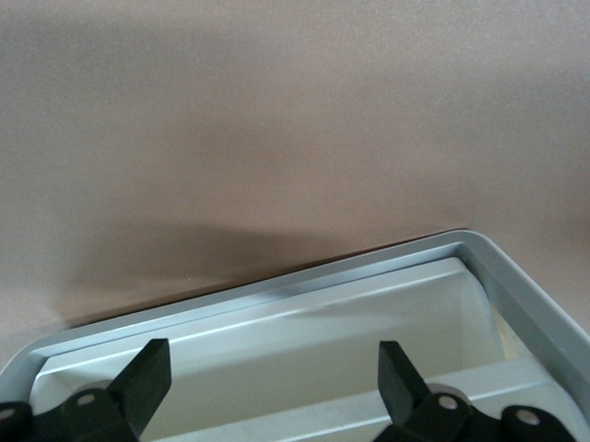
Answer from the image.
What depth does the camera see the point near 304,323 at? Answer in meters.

Approximately 0.20 m.

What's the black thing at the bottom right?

a gripper finger

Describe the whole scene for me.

A white or cream plastic container with a rounded grey rim sits at the bottom of the frame, on or against a plain pinkish-brown surface. Two black gripper fingers with round metal fasteners reach in from the bottom edge, over the container. Soft shadows fall on the surface behind the rim, and the container looks empty in the part that's visible.

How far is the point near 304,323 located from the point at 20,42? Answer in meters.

Approximately 0.18 m.

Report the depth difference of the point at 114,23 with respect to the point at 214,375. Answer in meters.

Approximately -0.07 m.

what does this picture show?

A wrist camera view of two black gripper fingers over a pale container with a grey rim, against a plain pinkish-brown surface.

